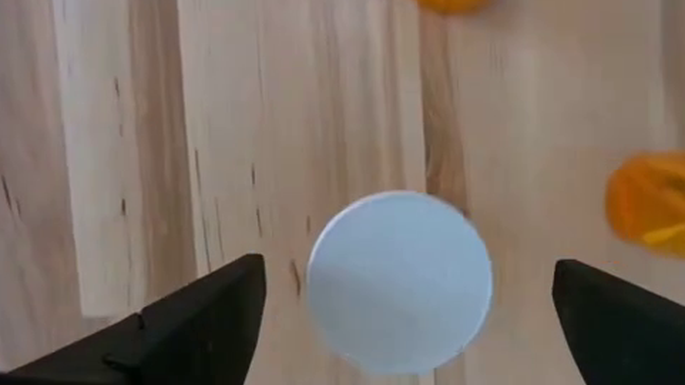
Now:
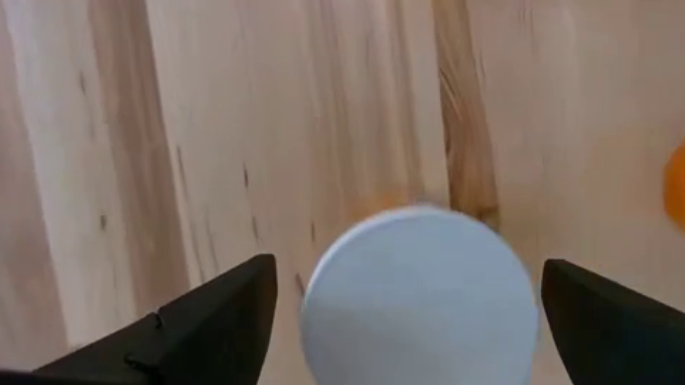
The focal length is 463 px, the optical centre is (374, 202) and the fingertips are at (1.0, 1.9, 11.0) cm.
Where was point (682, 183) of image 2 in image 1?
[621, 198]
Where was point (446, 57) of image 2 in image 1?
[429, 84]
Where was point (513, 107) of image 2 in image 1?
[483, 129]
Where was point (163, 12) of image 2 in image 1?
[193, 34]
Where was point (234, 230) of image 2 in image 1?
[239, 221]
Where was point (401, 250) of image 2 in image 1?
[389, 226]
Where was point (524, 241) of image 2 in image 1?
[489, 243]
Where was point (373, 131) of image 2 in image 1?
[365, 144]
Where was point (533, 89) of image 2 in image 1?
[500, 115]
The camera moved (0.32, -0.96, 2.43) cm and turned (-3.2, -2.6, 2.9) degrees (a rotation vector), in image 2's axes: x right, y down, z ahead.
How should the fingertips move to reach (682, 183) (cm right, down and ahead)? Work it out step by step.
Same point in image 1: (621, 198)
Lens distortion: small
With the camera's turn undone = (621, 198) rotated by (3.2, 2.6, -2.9) degrees = (648, 158)
Parallax in x = 648 − 682 = -34 px
Pixels from centre = 648 − 374 = 274 px
Depth = (focal length × move right − pixels from centre × move ahead) / parallax = (463 × 0.32 − 274 × 2.43) / (-34) = (148.16 − 665.82) / (-34) = -517.66 / (-34) = 15.2 cm
Right of the camera = (x − centre x) × depth / focal length = (682 − 374) × 15.2 / 463 = 10.1 cm
Down from the camera = (y − centre y) × depth / focal length = (183 − 202) × 15.2 / 463 = -0.6 cm
Offset = (right, down, depth) − fingertips = (10.1, -0.6, 15.2) − (1.0, 1.9, 11.0) = (9.1, -2.5, 4.2) cm
Would closing now pinch that exact spot? no
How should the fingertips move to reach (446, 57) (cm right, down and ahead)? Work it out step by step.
Same point in image 1: (429, 84)
Lens distortion: small
With the camera's turn undone = (429, 84) rotated by (3.2, 2.6, -2.9) degrees = (445, 52)
Parallax in y = 52 − 57 = -5 px, too small to triangulate
Estimated depth ≈ 14.3 cm
Right of the camera = (x − centre x) × depth / focal length = (446 − 374) × 14.3 / 463 = 2.2 cm
Down from the camera = (y − centre y) × depth / focal length = (57 − 202) × 14.3 / 463 = -4.5 cm
Offset = (right, down, depth) − fingertips = (2.2, -4.5, 14.3) − (1.0, 1.9, 11.0) = (1.2, -6.4, 3.3) cm
Would closing now pinch that exact spot? no
